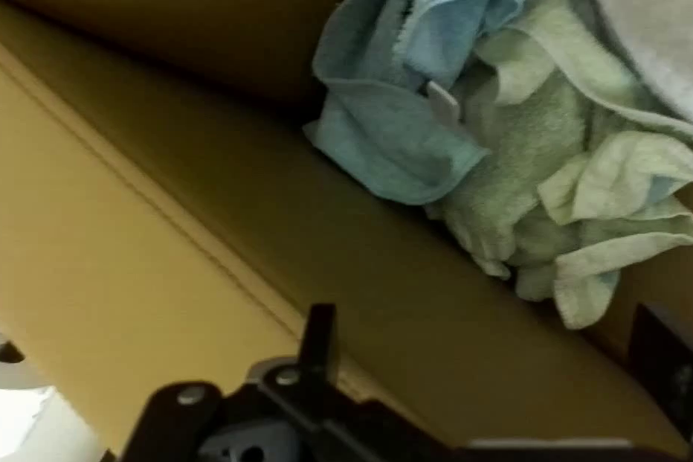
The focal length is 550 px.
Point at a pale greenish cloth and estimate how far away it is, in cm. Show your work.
Location: (563, 210)
Opposite edges: (477, 262), (642, 86)
Size in pixels = sqrt((642 - 477)^2 + (262 - 86)^2) = 241 px
True size: about 13.5 cm
Distance = focal length * true size / size in pixels = 550 * 13.5 / 241 = 30.8 cm
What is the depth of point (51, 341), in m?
0.201
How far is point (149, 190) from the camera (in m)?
0.180
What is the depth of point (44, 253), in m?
0.198
